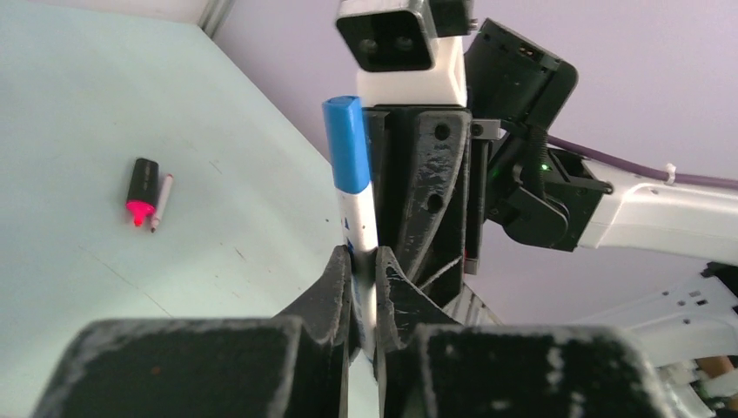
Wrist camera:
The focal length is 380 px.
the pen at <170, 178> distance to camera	17.1 inches
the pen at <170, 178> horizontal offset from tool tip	left 9.1 inches
